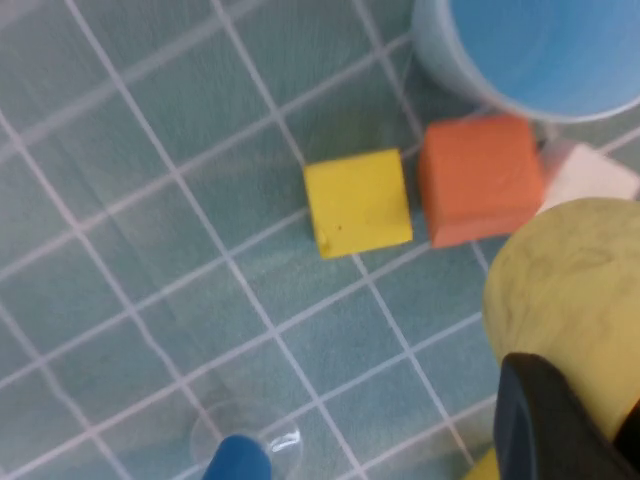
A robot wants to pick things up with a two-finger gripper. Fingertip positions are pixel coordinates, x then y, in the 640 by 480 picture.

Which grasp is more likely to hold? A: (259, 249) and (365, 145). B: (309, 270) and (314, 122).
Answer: B

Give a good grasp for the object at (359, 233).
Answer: [[285, 208], [424, 181]]

